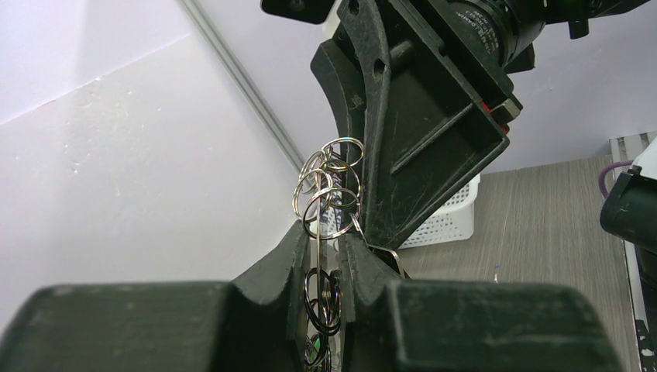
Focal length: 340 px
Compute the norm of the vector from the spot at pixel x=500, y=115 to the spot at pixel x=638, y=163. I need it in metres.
The distance is about 0.299 m.
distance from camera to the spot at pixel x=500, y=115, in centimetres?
15.2 cm, roughly.
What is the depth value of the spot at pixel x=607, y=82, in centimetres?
54.5 cm or so.
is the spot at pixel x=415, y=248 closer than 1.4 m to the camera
Yes.
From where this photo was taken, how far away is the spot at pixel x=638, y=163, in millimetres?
Roughly 335 mm from the viewpoint.
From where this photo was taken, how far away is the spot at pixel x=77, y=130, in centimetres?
It's about 62.2 cm away.
